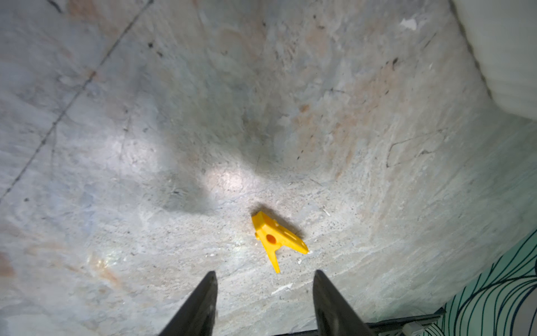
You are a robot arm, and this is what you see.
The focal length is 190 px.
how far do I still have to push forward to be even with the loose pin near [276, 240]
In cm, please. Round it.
Still 4 cm.
